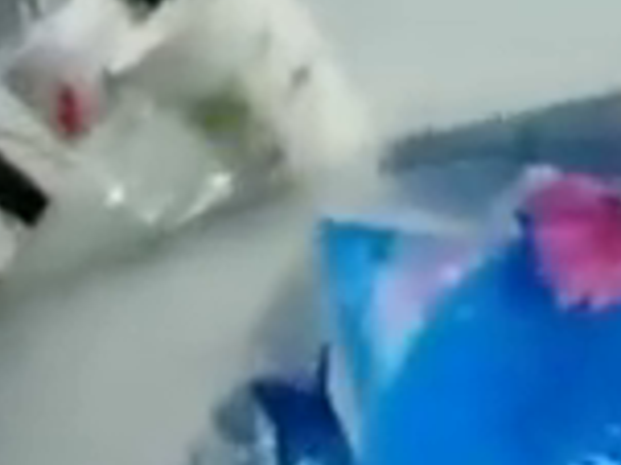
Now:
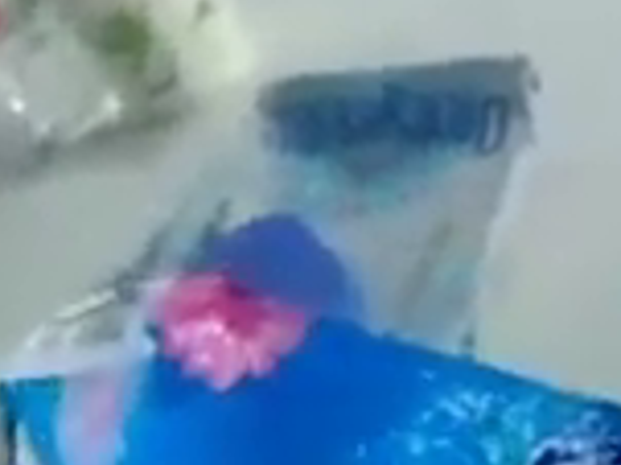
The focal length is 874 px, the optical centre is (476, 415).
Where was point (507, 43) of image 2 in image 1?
out of view
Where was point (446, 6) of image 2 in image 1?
[553, 40]
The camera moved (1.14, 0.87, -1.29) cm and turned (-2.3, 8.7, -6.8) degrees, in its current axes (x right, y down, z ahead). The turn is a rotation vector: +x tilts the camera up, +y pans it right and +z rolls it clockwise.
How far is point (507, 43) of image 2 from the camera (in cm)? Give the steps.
Match in image 1: out of view, so can't triangulate
Estimated depth ≈ 27.2 cm
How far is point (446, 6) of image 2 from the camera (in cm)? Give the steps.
Match in image 1: (553, 40)
Lens distortion: too large to triangulate
Estimated depth ≈ 30.2 cm
